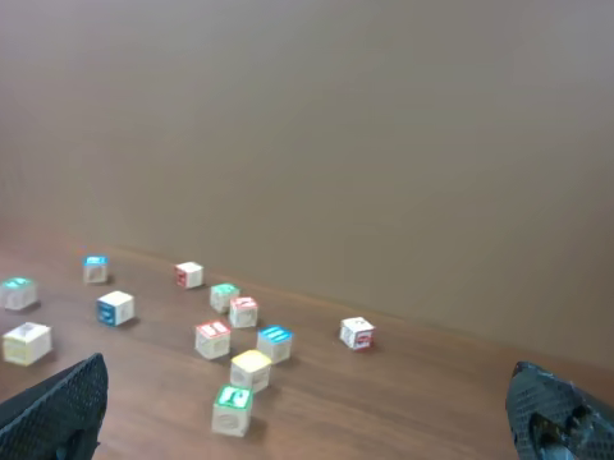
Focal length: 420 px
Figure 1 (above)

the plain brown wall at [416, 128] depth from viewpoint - 57 centimeters
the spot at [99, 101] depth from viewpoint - 70 centimeters
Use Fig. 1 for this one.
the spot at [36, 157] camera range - 76 centimeters
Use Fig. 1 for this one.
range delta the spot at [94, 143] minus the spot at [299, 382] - 27 centimeters
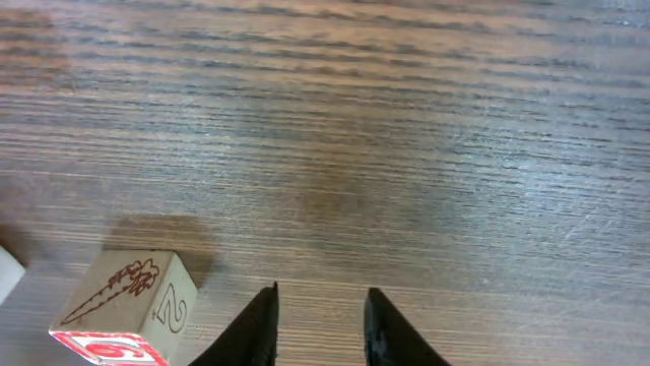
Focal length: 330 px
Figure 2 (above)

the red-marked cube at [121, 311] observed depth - 10 centimeters
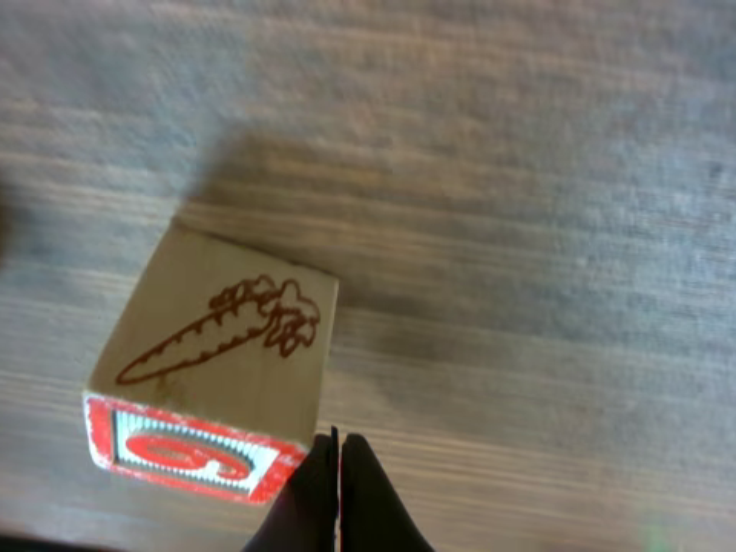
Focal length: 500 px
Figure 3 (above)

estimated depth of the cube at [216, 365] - 7 centimeters
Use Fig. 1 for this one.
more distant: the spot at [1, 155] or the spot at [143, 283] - the spot at [1, 155]
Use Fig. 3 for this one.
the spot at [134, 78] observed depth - 6 centimeters
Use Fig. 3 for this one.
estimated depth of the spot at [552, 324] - 9 centimeters
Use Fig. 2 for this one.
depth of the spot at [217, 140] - 8 centimeters
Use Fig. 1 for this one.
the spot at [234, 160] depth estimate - 65 centimeters
